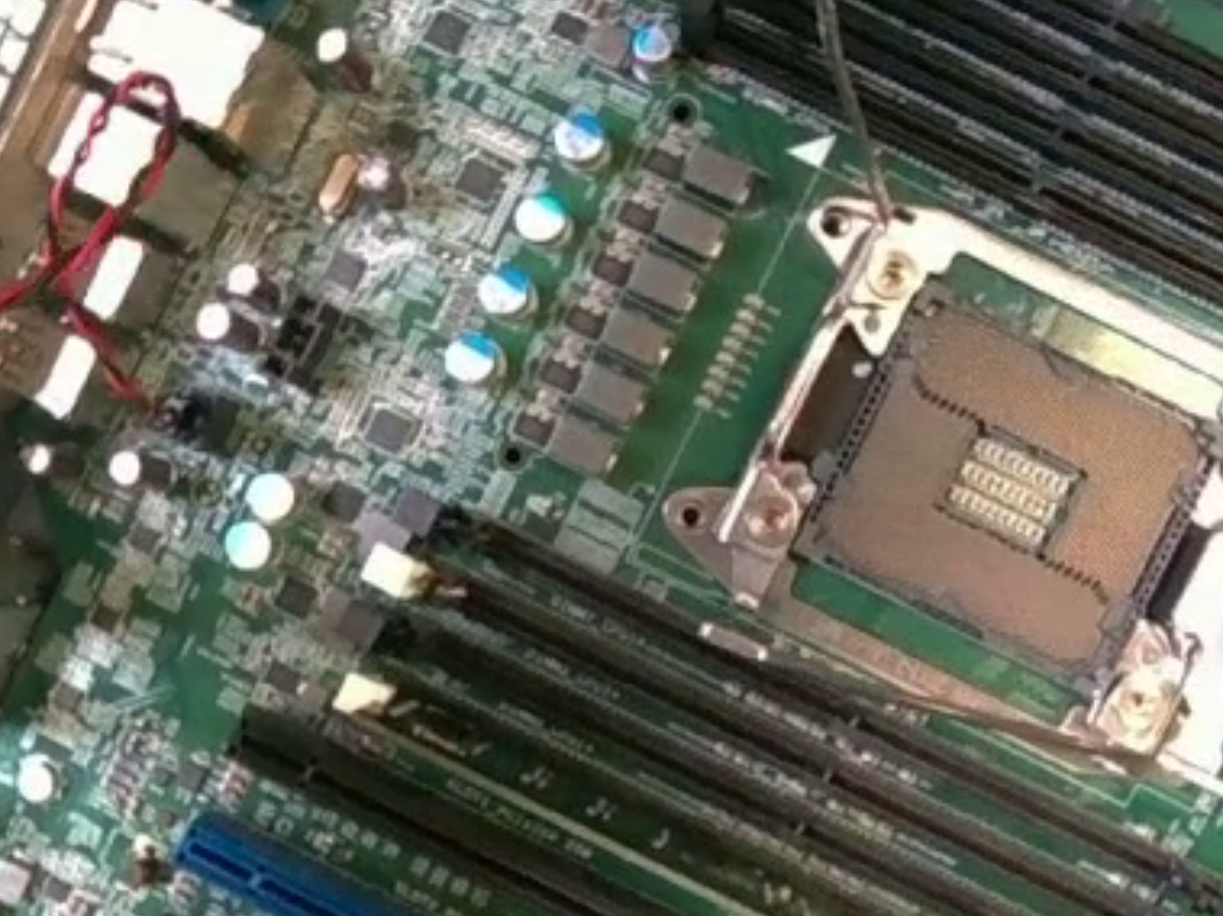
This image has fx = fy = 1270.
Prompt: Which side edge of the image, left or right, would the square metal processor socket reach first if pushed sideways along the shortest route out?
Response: right

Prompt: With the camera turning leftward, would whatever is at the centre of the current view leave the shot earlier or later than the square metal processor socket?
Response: later

